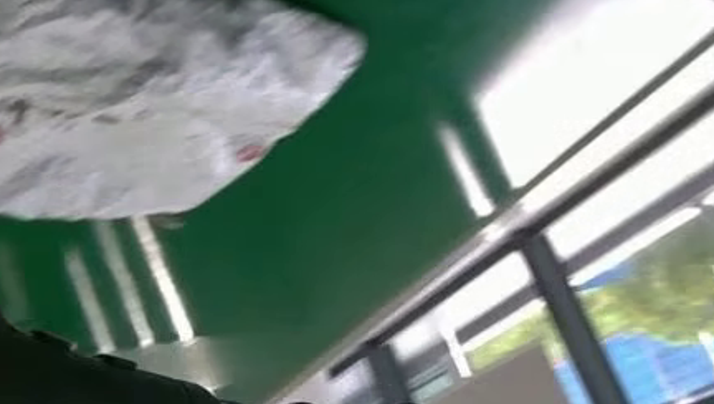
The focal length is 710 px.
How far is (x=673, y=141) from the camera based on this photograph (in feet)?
7.707

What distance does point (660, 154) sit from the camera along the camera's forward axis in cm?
238.5

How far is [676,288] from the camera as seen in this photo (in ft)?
7.791

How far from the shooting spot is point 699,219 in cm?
231.5

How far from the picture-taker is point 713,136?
2255 millimetres
